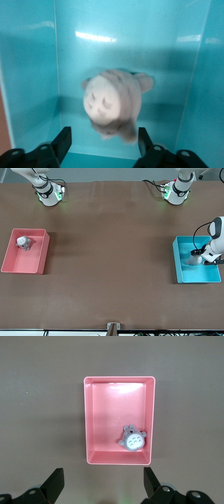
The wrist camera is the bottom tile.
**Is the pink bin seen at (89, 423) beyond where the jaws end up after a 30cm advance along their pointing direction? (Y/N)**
Y

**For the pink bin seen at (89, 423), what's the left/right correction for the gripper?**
left by 7.6cm

